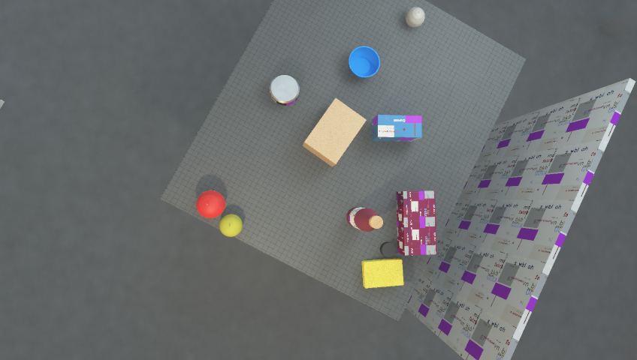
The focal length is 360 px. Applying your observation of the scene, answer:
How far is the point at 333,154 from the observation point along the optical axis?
39.18 inches

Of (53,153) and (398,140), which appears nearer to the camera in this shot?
(398,140)

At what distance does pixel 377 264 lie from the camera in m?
1.038

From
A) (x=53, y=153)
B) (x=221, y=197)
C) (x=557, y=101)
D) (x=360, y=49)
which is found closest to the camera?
(x=221, y=197)

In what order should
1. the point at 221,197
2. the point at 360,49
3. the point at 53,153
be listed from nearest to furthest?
the point at 221,197, the point at 360,49, the point at 53,153

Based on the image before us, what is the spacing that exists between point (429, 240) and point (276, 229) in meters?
0.434

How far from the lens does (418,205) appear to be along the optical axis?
3.368 feet

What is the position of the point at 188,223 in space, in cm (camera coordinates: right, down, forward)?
(-59.5, 19.8, 166.8)

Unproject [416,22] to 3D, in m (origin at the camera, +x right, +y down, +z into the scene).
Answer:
(0.290, -0.466, 1.076)

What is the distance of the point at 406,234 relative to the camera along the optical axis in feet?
3.343

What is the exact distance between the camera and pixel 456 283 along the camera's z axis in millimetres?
1331

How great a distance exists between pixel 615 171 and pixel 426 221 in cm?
152.8

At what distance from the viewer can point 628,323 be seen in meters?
1.859

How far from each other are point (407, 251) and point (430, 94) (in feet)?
1.581

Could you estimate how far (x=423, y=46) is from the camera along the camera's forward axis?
1.120 m

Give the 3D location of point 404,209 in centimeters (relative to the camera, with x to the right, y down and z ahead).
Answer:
(24.2, 8.3, 102.2)

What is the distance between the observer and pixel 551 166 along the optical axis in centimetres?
115.9

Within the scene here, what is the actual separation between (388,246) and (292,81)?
55.0cm

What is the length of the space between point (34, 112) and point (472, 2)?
7.098ft

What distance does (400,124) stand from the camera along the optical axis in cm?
102.6

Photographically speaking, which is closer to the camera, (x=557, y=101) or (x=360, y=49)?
(x=360, y=49)

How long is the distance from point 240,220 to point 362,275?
1.266 feet

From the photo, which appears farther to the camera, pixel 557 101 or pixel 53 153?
pixel 557 101
